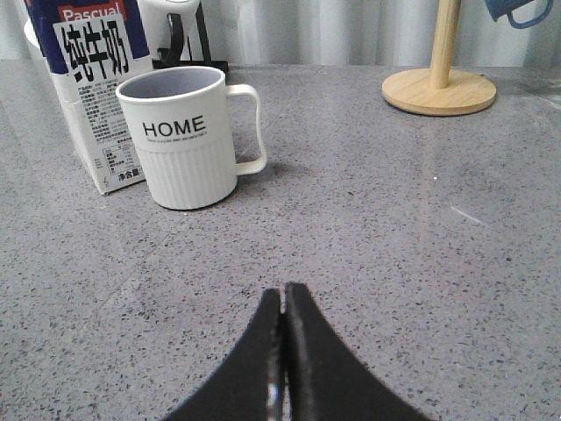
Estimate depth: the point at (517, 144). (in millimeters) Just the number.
398
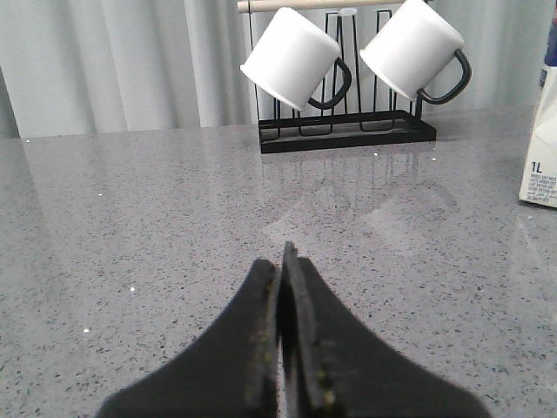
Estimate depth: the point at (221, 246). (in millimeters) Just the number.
331
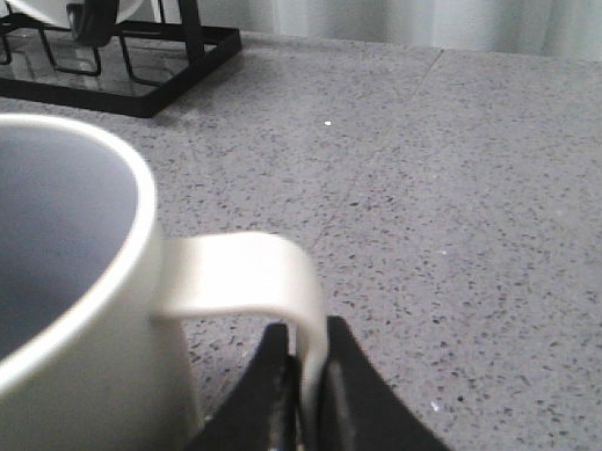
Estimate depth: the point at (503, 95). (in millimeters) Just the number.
337
